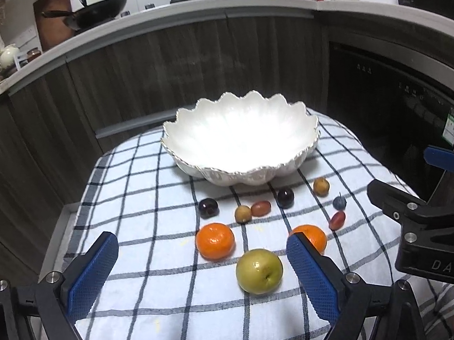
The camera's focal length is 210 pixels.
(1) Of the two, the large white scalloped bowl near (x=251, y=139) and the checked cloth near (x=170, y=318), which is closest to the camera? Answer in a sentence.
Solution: Of the large white scalloped bowl near (x=251, y=139) and the checked cloth near (x=170, y=318), the shallower in depth is the checked cloth.
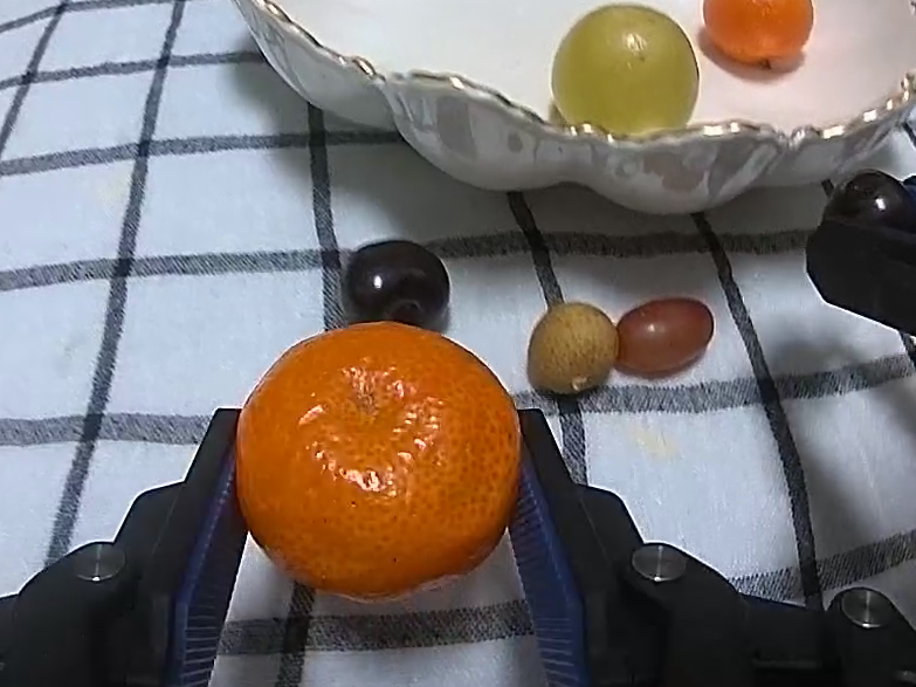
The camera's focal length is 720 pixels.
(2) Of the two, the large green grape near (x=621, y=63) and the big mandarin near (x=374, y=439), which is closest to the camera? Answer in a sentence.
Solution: Of the large green grape near (x=621, y=63) and the big mandarin near (x=374, y=439), the shallower in depth is the big mandarin.
